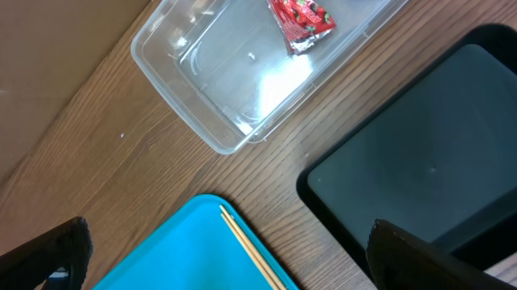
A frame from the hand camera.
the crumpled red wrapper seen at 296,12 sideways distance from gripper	8.6 cm to the right.
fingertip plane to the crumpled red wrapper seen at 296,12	33.2 cm.
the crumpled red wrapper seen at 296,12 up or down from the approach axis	Up.
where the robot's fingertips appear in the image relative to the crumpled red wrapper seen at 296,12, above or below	Below.
